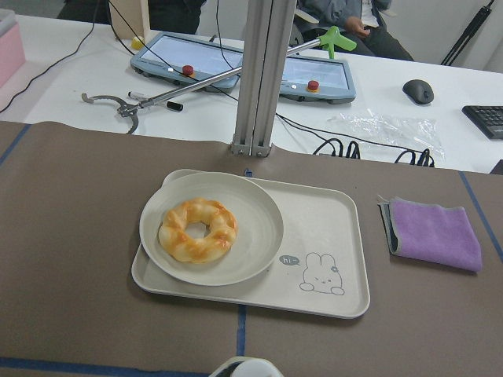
### If the keyboard at (486, 119) were slid sideways to the farther side edge of the photo, which edge would it reach, right or left?
left

### Pushing the keyboard at (486, 119) leftward: does that bring it nearer the image centre?
yes

